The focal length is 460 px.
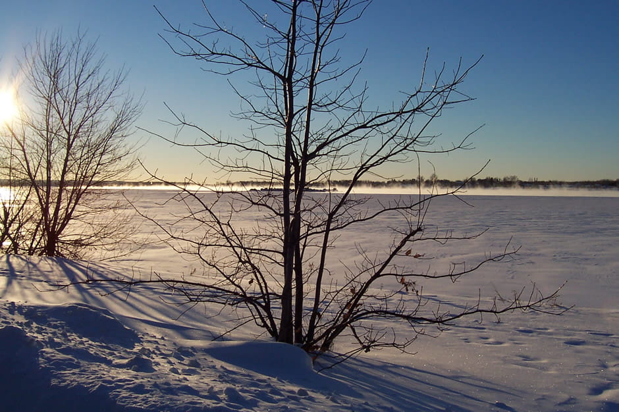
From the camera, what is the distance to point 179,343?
355 cm

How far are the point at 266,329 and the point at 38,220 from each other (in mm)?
9008

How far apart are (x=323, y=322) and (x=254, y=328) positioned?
149 centimetres

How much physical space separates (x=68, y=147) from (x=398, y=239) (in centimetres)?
1082

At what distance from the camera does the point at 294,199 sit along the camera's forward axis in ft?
13.7

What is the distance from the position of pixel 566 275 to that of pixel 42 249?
12380 millimetres

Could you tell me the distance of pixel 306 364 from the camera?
11.1 feet

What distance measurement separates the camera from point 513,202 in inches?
1580

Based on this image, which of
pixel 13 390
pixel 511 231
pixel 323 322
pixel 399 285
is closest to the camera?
pixel 13 390

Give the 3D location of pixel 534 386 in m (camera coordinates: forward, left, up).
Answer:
(3.88, -1.92, -1.54)

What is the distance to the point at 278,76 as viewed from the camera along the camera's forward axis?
3.91m

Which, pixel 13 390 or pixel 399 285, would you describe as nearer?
pixel 13 390

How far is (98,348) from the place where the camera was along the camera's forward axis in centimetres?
286

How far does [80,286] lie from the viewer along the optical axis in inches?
237

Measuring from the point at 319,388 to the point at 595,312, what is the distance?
613cm

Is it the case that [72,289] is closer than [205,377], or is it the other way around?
[205,377]

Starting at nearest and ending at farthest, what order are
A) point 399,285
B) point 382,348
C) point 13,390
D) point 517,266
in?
point 13,390
point 382,348
point 399,285
point 517,266

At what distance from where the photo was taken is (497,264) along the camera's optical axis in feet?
38.5

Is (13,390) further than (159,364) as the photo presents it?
No

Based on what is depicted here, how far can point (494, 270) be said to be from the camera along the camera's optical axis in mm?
11023

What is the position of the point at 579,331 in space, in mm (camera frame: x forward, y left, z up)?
(6043, -3579, -1665)

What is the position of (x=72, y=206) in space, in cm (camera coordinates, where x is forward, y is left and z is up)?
(1112, 578, -1)

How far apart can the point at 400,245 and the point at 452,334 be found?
2543 mm
